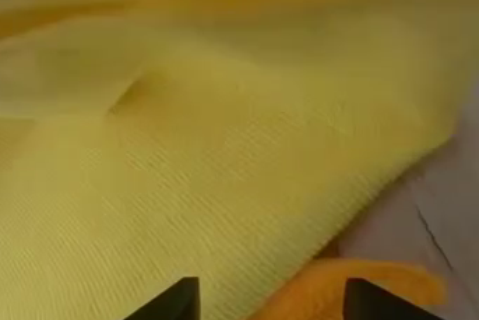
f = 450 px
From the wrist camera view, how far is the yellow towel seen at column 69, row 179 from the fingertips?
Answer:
about 11.6 cm
